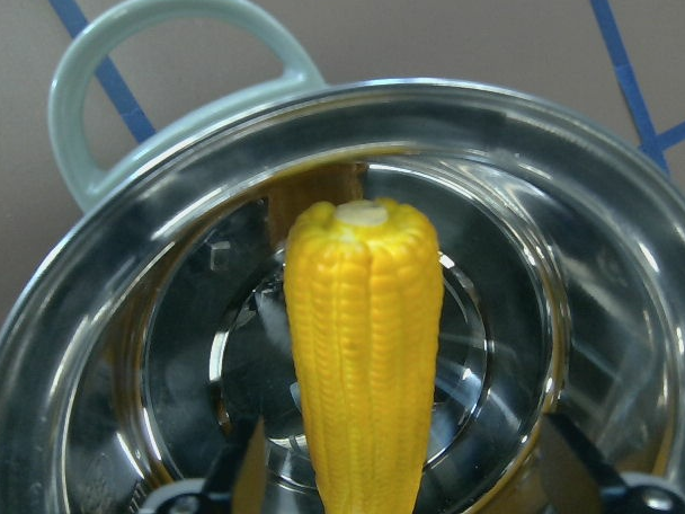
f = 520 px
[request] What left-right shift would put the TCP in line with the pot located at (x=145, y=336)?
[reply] 3.9 in to the left
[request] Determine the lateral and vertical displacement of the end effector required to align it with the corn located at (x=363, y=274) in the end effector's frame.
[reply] 0.4 in to the left, 1.9 in up
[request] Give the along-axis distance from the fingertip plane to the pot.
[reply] 2.0 in
